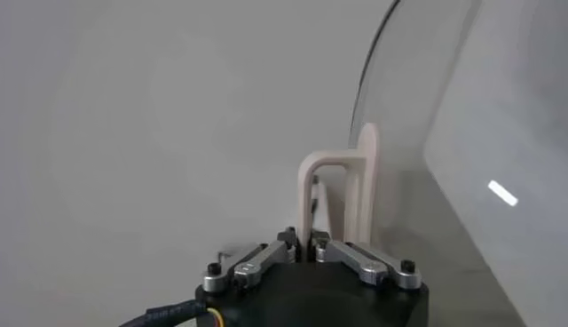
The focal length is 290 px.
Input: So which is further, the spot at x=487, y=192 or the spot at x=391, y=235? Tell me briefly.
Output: the spot at x=391, y=235
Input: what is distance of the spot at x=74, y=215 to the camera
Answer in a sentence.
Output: The camera is 748 mm from the spot at x=74, y=215.
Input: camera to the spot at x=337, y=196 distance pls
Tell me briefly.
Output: Roughly 697 mm.
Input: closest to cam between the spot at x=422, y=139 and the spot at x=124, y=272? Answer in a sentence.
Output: That would be the spot at x=422, y=139.
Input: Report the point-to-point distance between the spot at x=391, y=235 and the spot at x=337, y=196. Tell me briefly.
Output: Best guess: 199 mm.
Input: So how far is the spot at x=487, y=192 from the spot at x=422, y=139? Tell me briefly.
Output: 214 mm or so.
